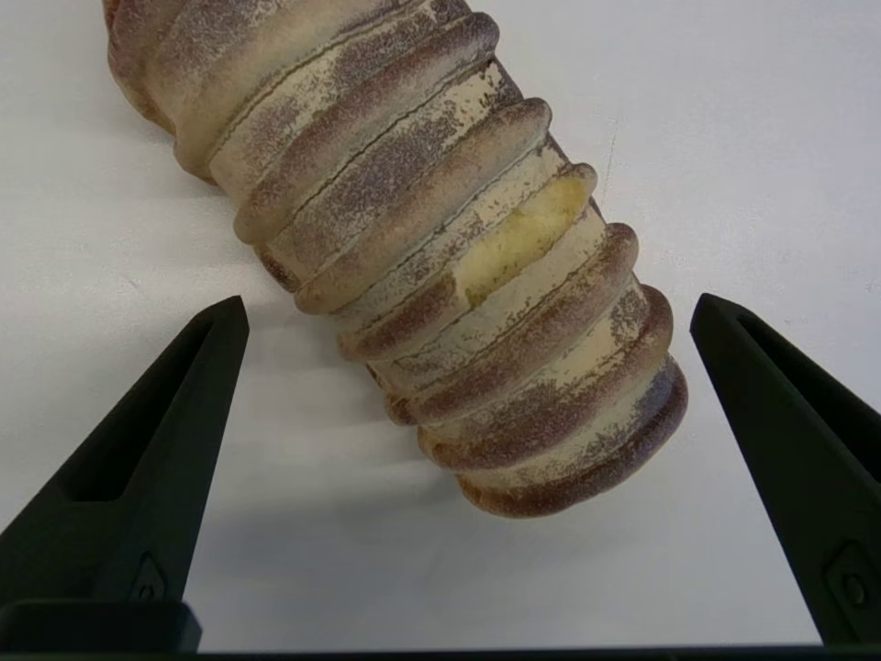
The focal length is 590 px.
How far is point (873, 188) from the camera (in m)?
0.197
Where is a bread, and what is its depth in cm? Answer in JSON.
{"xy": [340, 106], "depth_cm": 10.0}
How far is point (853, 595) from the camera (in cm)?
7.6
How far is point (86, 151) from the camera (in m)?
0.133
